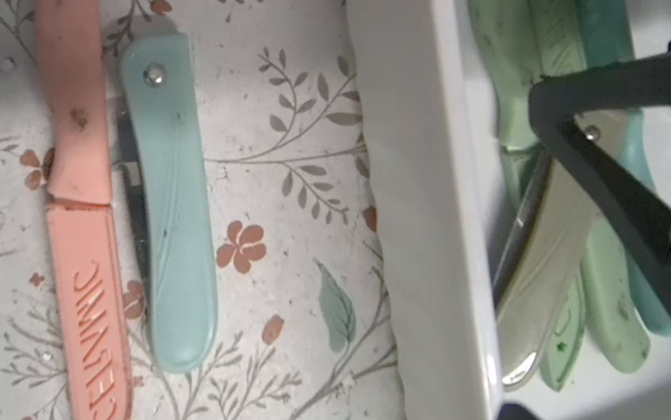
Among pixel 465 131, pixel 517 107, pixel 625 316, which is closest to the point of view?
pixel 465 131

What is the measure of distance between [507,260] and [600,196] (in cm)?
5.2

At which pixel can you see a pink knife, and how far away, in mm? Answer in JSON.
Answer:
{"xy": [76, 169], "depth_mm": 155}

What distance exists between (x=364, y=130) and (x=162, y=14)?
0.07 meters

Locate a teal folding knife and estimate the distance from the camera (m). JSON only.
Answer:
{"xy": [170, 213], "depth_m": 0.169}

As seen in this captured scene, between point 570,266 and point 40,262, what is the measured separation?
18.4 centimetres

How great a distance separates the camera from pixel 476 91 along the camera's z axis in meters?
0.22

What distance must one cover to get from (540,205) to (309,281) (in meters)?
0.09

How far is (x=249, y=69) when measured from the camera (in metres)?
0.18

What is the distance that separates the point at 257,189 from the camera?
0.19 meters

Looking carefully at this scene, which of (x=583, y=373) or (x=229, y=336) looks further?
(x=583, y=373)

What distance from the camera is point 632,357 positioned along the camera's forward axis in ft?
0.86

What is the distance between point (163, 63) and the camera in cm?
15.9

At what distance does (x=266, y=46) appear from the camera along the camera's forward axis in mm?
181

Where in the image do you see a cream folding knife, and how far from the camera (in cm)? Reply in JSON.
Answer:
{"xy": [550, 250], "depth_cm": 23.4}

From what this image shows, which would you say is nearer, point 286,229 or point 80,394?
point 80,394

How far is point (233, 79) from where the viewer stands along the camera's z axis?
7.03 inches

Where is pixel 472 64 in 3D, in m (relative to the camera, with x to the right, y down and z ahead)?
(0.045, -0.048, 0.213)

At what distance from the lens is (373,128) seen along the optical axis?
190mm

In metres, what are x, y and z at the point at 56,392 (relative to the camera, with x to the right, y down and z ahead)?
(-0.085, 0.052, 0.174)
